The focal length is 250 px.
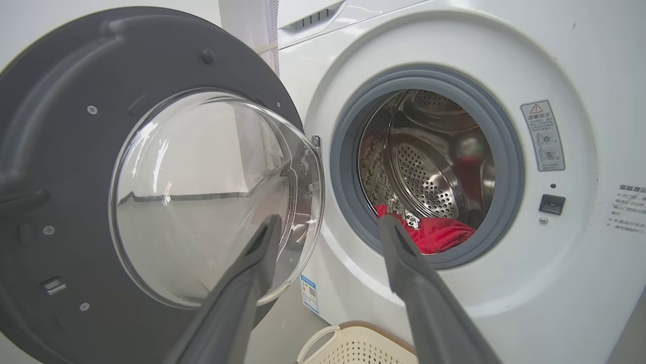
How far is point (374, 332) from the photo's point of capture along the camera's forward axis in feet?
1.695

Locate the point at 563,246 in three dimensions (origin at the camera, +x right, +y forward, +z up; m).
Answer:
(0.282, 0.278, -0.055)

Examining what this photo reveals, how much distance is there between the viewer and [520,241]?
31.3cm

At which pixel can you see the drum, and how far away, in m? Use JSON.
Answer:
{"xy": [429, 177], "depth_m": 0.749}

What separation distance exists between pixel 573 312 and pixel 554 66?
27.4cm

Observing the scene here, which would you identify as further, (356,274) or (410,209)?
(410,209)

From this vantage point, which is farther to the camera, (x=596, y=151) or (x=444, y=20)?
(x=444, y=20)

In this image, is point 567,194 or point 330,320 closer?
point 567,194

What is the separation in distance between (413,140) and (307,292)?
0.550m

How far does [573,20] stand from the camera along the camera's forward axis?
0.707ft

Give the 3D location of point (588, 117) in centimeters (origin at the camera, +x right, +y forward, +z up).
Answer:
(25.8, 22.7, 7.9)

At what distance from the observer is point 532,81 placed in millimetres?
261

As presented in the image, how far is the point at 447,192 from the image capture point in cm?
71.4

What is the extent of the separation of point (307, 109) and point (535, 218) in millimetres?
410

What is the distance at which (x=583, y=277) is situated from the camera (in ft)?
0.853

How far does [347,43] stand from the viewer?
15.75 inches

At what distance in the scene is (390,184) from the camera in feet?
2.730

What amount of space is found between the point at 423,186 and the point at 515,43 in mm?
539
